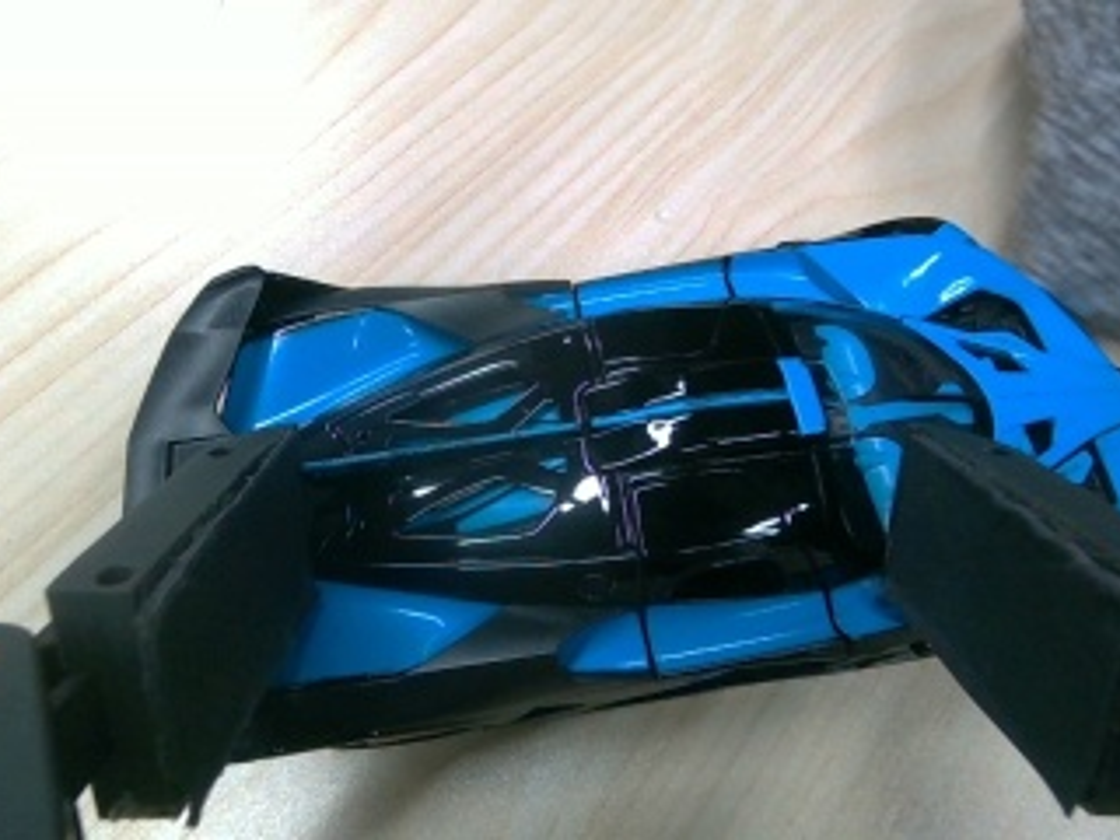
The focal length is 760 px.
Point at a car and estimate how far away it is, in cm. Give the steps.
Position in the image: (600, 449)
Edge pixels: (620, 277), (667, 695)
Size in pixels = √((667 − 620)² + (695 − 277)²) = 421 px
Physical size ≈ 5.5 cm
Distance from the camera = focal length × physical size / size in pixels = 760 × 5.5 / 421 = 9.9 cm
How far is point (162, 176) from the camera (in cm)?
16.7
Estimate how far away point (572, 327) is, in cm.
10.2
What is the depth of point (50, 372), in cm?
14.5
